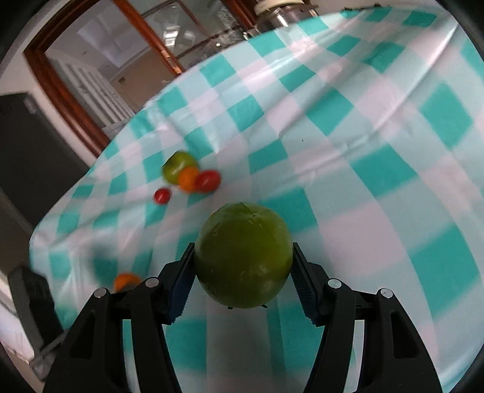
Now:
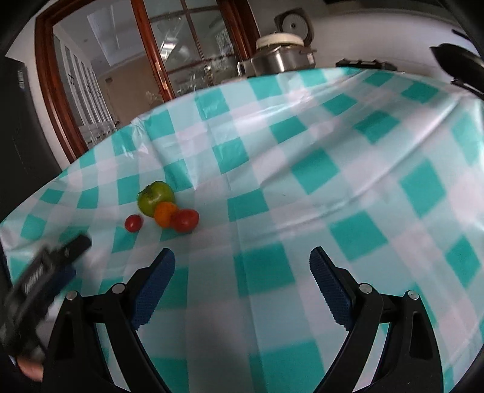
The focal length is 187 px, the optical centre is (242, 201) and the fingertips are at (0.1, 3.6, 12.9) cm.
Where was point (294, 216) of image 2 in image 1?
[314, 158]
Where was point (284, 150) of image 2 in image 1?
[296, 98]
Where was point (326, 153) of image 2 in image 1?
[338, 92]
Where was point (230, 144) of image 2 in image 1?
[244, 103]
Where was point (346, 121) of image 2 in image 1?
[353, 59]
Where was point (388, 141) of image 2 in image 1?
[398, 68]
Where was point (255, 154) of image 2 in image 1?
[269, 108]
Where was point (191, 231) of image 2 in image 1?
[215, 190]
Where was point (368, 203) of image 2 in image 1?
[390, 136]
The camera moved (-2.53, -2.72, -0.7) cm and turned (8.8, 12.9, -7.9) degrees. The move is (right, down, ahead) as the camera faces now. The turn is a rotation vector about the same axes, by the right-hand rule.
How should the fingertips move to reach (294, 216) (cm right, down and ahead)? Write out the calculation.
Match in image 1: (314, 158)
Lens distortion: too large to triangulate
Depth ≈ 22.8 cm
Right of the camera ≈ 6.5 cm
Down from the camera ≈ 1.9 cm
Offset = (right, down, depth) − fingertips = (6.5, 1.9, 22.8) − (0.1, 3.6, 12.9) = (6.4, -1.7, 9.9) cm
If I closed now, would that point be between the fingertips? no
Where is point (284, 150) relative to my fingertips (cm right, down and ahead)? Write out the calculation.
Match in image 1: (296, 98)
Lens distortion: too large to triangulate
Depth ≈ 28.9 cm
Right of the camera ≈ 6.8 cm
Down from the camera ≈ -8.2 cm
Offset = (right, down, depth) − fingertips = (6.8, -8.2, 28.9) − (0.1, 3.6, 12.9) = (6.7, -11.8, 16.0) cm
If I closed now, would that point be between the fingertips? no
